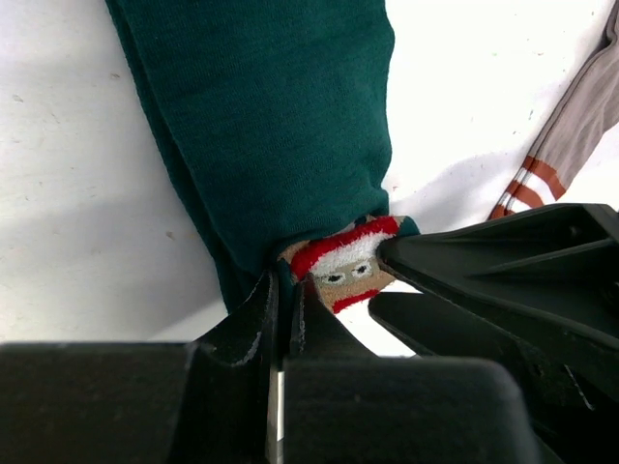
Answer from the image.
Not the pixel distance, the real one: how far is the point at (486,341) from the point at (139,433)? Roughly is fine. Tell me briefly.
My estimate is 0.16 m.
Not the pixel distance, the real one: how far is the point at (562,403) from the point at (150,333)? Roughly is fine. Tell me briefly.
My estimate is 0.16 m.
Not the pixel distance, the real one: how far is the point at (557,149) from the point at (585,291)? Roughly is fine. Tell me briefly.
My estimate is 0.17 m.
In this image, is the point at (486,341) over 0.09 m away from the camera?
Yes.
Estimate depth: the point at (557,149). Roughly is fine. Tell me briefly.
Approximately 0.26 m.
Quick one: depth of the point at (150,333)? Roughly is fine. Tell me briefly.
The point at (150,333) sits about 0.14 m away.
Give me the depth of the point at (193,151). Roughly is fine. Tell me briefly.
Estimated at 0.11 m.
Distance from camera: which is greater, the point at (562,403) or the point at (139,433)? Tell me briefly.
My answer is the point at (562,403).
